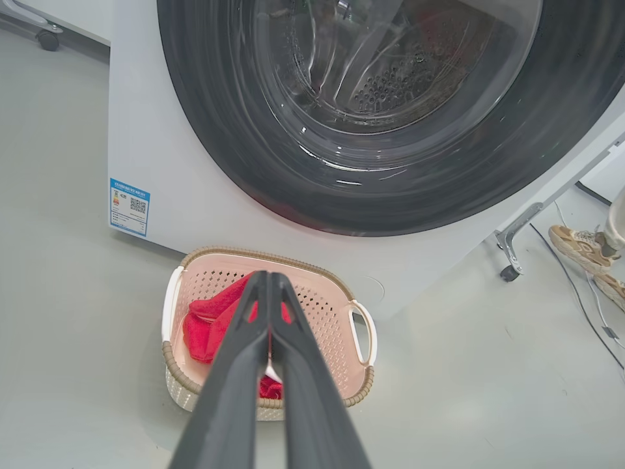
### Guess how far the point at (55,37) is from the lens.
89.9 centimeters

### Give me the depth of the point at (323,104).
43.4 centimeters

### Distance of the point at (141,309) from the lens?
48.0 centimeters

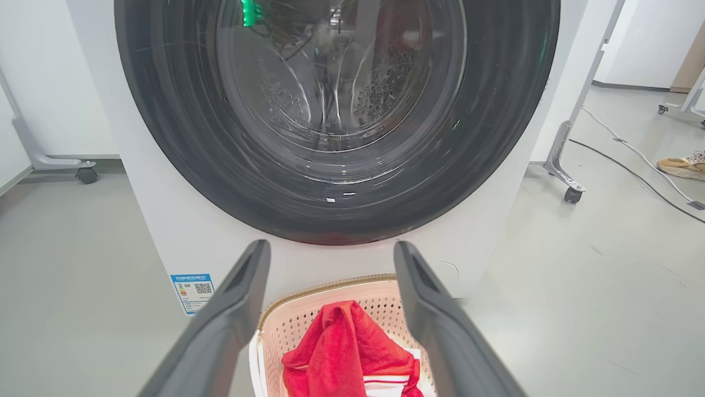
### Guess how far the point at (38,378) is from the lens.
44.7 centimeters

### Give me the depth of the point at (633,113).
215.4 centimeters

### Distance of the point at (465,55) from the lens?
39.7 centimeters

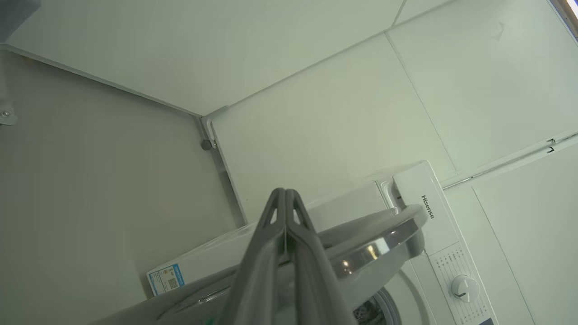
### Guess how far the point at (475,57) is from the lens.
69.9 centimeters

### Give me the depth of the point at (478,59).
69.9 centimeters

